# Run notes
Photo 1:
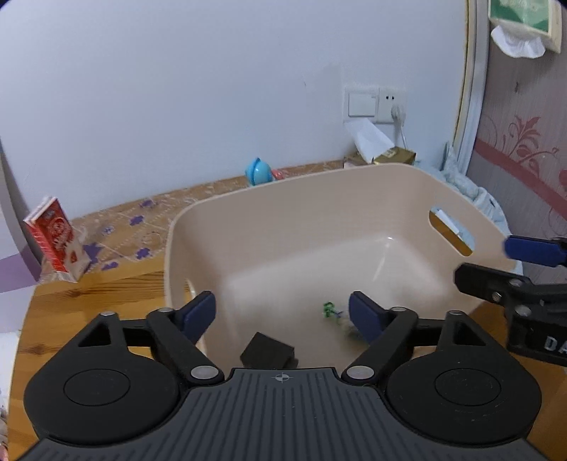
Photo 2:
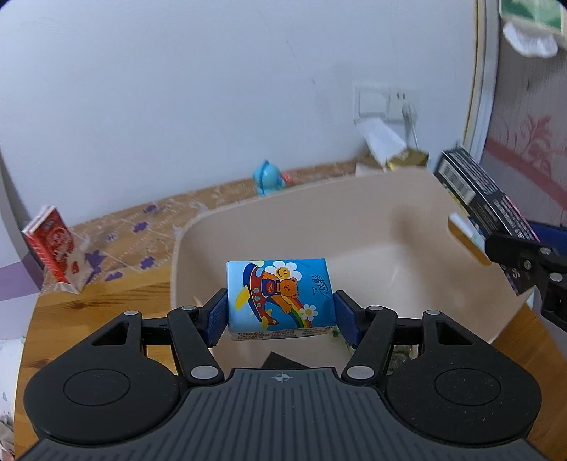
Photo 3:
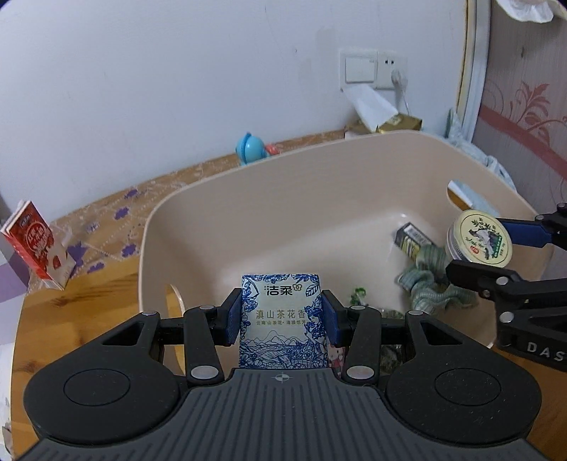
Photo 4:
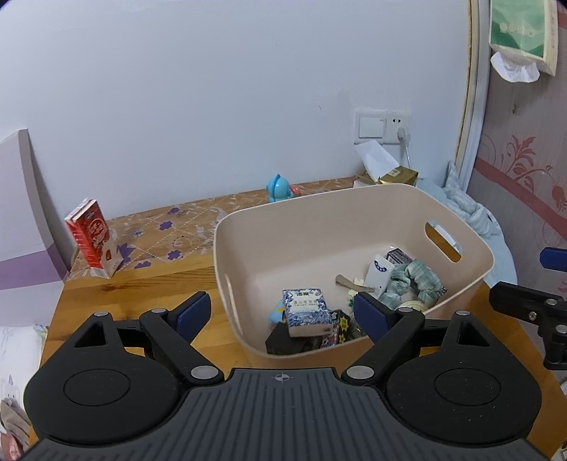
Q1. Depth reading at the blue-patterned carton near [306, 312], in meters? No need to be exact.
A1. 0.27

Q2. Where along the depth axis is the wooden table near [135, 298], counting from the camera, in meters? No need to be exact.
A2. 0.36

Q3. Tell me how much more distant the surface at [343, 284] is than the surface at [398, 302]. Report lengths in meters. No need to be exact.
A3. 0.05

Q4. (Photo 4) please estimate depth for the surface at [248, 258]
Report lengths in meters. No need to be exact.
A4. 0.36

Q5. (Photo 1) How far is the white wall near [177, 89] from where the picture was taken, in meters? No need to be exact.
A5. 0.40

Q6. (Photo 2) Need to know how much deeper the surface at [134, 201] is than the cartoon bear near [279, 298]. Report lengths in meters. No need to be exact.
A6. 0.35

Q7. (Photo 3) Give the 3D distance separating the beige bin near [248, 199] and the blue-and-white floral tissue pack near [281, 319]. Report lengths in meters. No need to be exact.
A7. 0.13

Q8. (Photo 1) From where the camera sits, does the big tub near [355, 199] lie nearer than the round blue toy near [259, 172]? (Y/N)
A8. Y

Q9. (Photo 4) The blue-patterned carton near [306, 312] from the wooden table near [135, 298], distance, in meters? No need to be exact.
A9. 0.27

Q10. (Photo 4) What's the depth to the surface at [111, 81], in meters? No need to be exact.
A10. 0.38

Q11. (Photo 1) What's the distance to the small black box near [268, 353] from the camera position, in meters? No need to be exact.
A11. 0.22

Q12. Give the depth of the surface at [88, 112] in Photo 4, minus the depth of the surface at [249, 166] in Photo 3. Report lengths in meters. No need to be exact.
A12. 0.19

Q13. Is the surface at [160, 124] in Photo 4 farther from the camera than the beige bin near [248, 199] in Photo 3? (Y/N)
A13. Y

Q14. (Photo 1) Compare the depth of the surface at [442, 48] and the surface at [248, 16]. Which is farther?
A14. surface at [442, 48]

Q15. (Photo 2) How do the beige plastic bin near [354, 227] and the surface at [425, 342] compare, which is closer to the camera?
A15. surface at [425, 342]

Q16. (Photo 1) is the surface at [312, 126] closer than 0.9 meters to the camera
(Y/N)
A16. Y

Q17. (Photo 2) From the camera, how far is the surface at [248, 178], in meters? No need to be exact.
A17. 0.53

